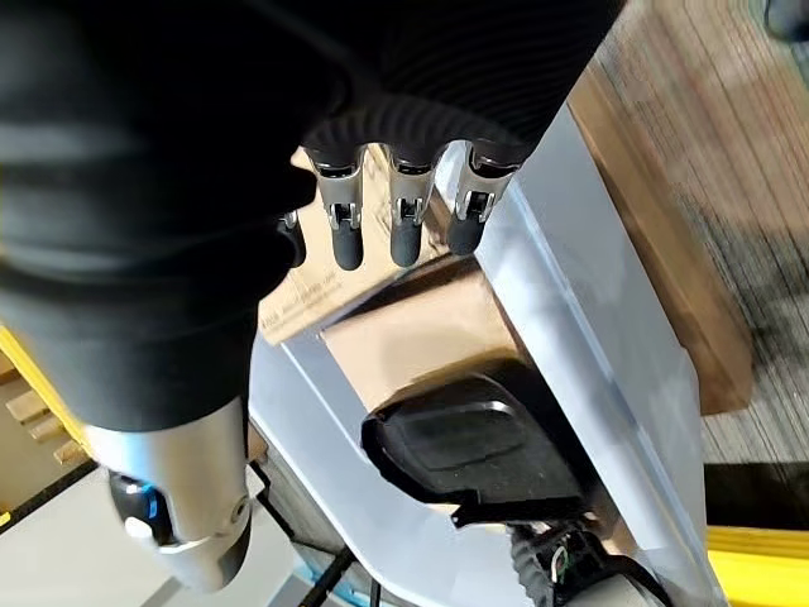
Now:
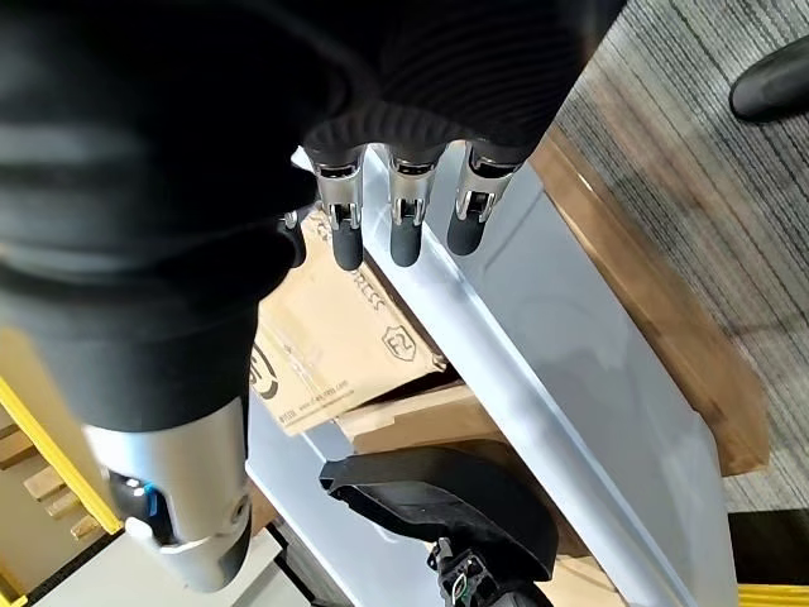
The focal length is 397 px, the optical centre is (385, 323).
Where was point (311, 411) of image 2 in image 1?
[295, 313]
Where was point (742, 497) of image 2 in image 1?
[714, 449]
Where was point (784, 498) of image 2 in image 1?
[754, 451]
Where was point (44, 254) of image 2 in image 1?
on the gripper
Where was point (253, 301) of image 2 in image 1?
on the gripper
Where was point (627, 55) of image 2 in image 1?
out of view
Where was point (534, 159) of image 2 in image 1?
hidden
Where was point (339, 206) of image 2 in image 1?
on the gripper
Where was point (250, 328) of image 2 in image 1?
on the gripper
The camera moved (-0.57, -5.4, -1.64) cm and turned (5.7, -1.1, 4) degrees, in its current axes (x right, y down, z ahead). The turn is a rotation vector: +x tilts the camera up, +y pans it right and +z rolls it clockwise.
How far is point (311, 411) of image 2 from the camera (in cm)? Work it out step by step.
Same point in image 1: (295, 313)
Lens distortion: small
Corrected for the turn = (295, 313) rotated by (-5.7, 1.1, -4) degrees = (304, 359)
Shift in y = 359 - 411 = -52 px
Pixels from centre = 359 - 323 = 36 px
Depth = (focal length · move down - pixels from centre · move ahead) / shift = (397 · (-5.4) - 36 · (-1.64)) / (-52) = (-2143.8 - (-59.04)) / (-52) = -2084.76 / (-52) = 40.1 cm
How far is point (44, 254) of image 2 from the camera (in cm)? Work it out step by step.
Same point in image 1: it moves with the camera, so can't triangulate
Estimated depth ≈ 4.7 cm
